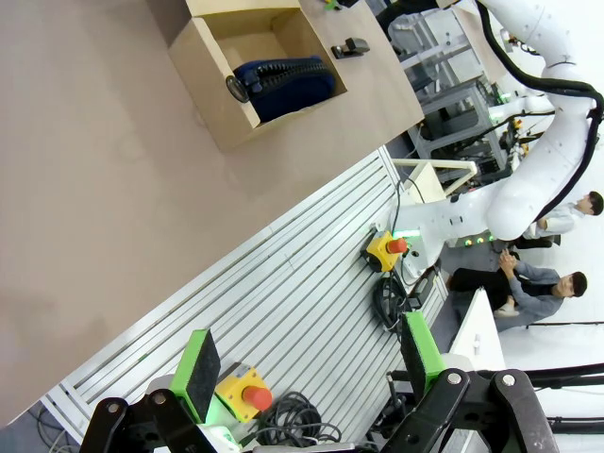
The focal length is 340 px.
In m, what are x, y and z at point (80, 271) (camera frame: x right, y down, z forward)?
(-0.250, 0.045, 0.328)

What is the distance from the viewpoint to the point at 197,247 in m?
0.434

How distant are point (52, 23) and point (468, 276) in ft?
9.019

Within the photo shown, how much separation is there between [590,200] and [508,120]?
97.7 cm

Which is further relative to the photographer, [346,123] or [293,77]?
[346,123]

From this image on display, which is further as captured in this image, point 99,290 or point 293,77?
point 293,77

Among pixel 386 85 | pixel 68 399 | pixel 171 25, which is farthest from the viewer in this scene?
pixel 386 85

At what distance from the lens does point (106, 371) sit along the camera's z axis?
443 mm

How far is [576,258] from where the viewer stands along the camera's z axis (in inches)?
93.98

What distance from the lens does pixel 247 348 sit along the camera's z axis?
613 mm

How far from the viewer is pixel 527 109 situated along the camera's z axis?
184.1cm

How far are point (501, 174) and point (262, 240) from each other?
7.247 feet

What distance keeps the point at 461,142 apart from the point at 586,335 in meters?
1.844

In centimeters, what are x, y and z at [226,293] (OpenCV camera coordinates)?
(-13.9, 11.4, 60.9)

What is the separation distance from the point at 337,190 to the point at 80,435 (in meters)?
0.753

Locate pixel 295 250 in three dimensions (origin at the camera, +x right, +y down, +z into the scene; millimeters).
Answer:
(-16, 40, 726)

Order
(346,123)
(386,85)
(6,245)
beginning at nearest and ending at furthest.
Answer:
(6,245) < (346,123) < (386,85)

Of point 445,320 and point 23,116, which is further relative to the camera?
point 445,320

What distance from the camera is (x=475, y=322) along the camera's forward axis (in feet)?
3.529

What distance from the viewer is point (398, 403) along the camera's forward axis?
85.7cm

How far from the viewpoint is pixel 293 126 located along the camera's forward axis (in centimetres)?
58.1

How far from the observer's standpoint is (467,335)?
102.6 centimetres

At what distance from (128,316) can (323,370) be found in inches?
19.34
